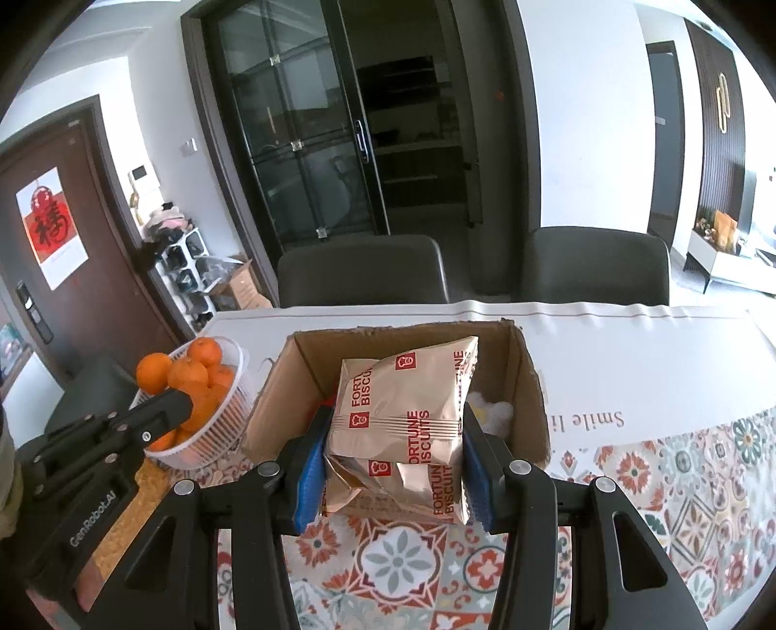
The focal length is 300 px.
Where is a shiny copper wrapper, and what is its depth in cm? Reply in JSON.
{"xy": [394, 440], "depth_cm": 8.9}
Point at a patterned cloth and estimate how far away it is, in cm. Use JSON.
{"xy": [400, 589], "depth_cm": 21.9}
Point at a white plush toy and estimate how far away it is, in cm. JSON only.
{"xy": [494, 416], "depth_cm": 27.3}
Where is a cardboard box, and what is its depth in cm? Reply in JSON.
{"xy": [303, 377], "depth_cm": 32.9}
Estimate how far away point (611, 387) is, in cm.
34.3
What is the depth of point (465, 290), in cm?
182.1
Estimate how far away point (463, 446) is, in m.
0.090
